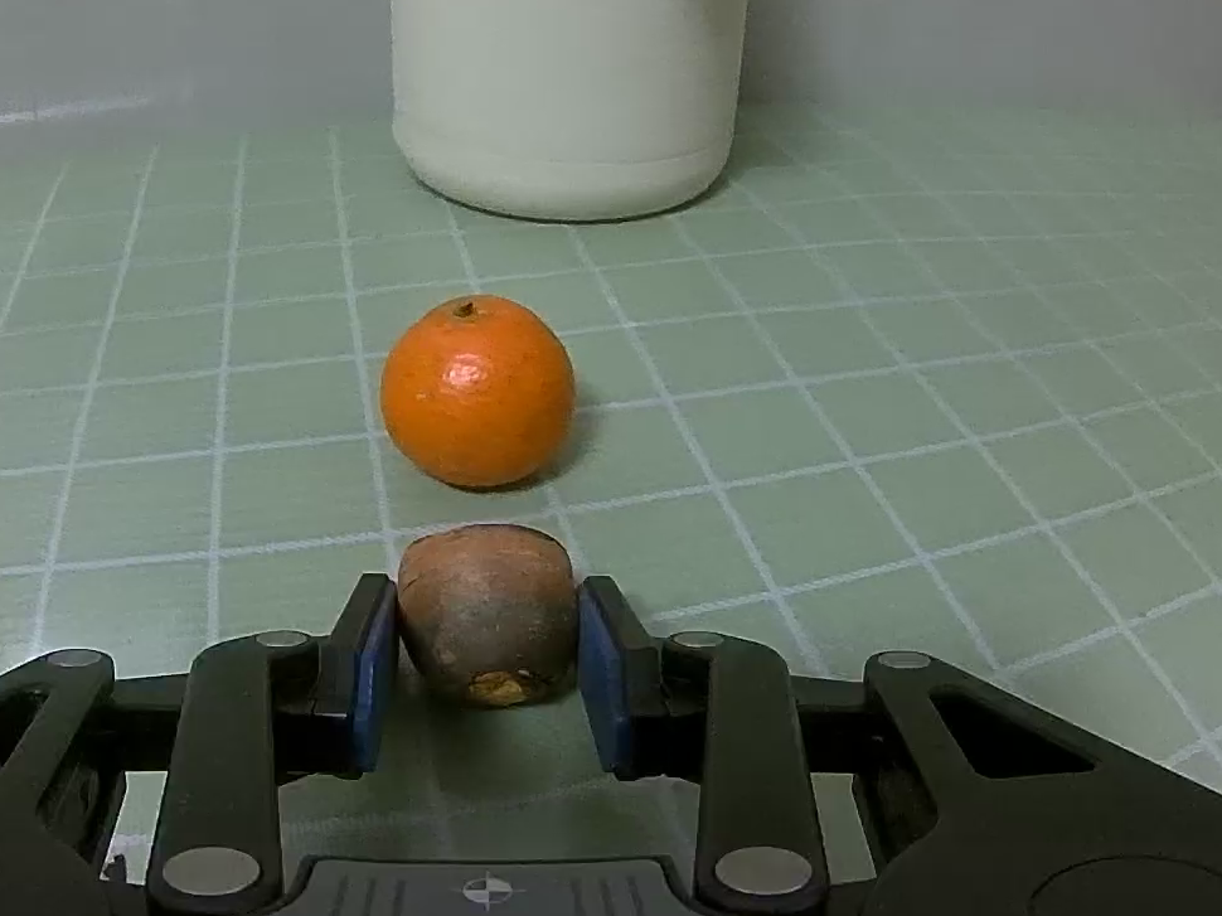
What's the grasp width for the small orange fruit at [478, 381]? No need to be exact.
0.04 metres
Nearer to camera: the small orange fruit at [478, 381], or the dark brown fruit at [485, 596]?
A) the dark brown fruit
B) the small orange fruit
A)
